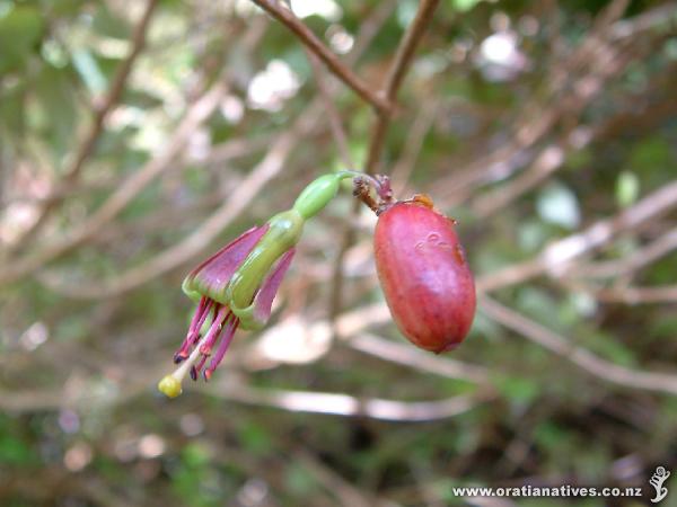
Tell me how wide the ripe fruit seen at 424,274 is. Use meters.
0.006 m
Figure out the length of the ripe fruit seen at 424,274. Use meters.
0.011 m
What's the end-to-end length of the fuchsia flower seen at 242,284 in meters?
0.022 m
